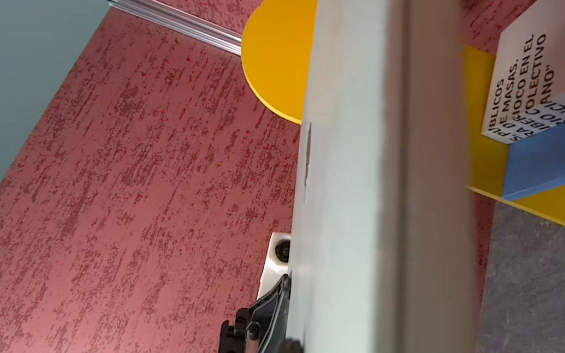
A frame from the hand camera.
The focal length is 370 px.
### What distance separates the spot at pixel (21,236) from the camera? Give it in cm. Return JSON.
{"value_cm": 73.9}

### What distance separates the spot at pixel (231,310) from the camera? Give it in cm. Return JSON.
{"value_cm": 72.4}

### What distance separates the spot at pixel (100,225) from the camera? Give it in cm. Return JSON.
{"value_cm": 75.0}

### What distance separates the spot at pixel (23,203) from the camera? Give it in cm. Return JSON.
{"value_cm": 75.3}

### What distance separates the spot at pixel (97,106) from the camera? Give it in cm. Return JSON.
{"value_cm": 80.4}

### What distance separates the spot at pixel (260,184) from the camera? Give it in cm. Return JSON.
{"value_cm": 78.2}

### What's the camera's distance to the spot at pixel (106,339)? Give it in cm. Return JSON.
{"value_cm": 70.7}

